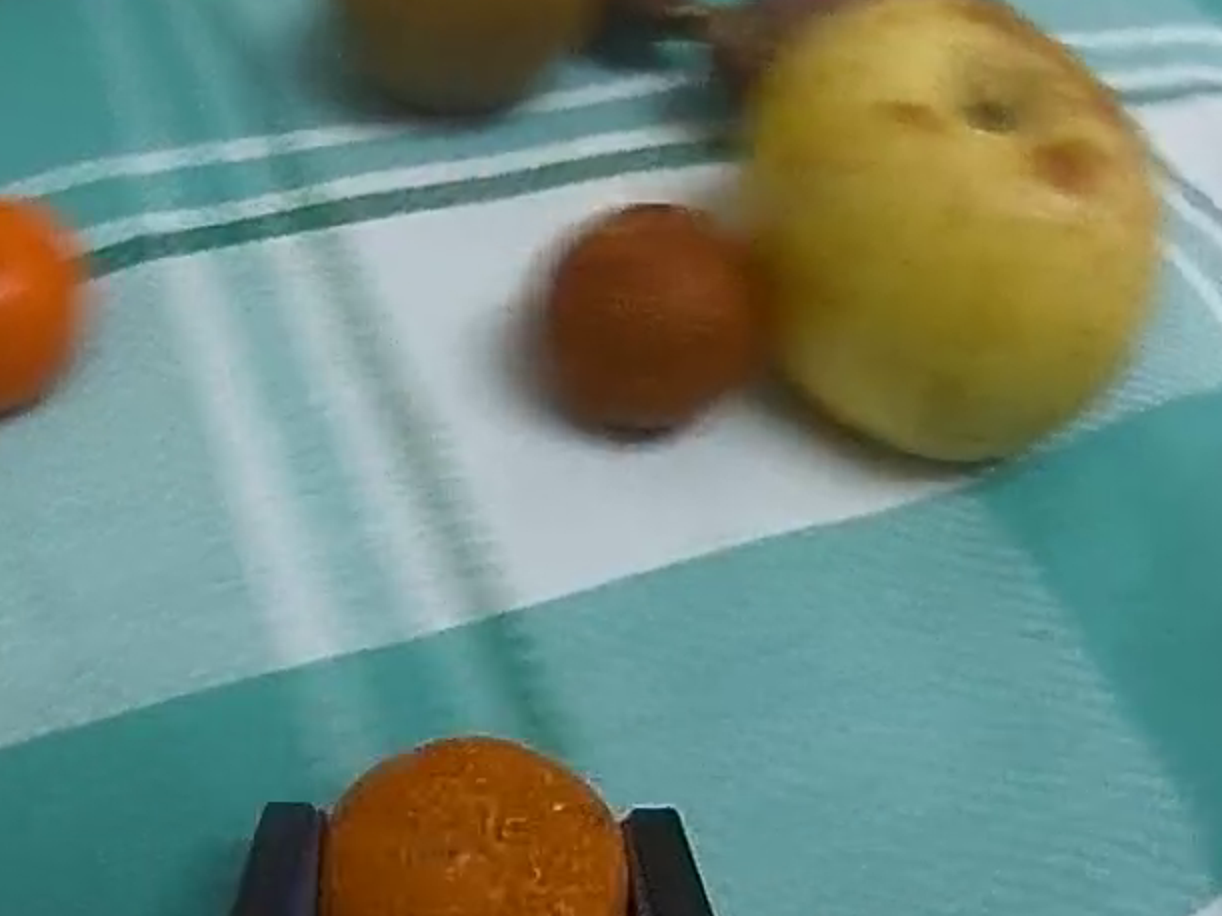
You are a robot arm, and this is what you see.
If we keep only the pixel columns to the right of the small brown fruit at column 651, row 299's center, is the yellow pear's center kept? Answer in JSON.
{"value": "yes"}

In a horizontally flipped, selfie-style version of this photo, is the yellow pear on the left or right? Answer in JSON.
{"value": "left"}

